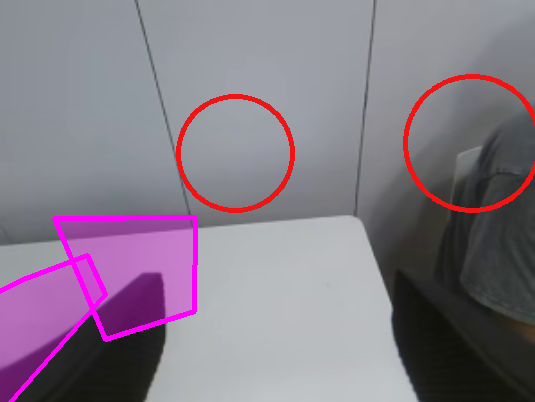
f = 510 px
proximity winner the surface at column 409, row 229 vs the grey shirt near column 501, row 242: the grey shirt near column 501, row 242
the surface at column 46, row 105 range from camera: 64.9 cm
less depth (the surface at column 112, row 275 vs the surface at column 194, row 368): the surface at column 194, row 368
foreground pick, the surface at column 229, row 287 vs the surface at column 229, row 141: the surface at column 229, row 287
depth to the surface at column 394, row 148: 76.5 cm
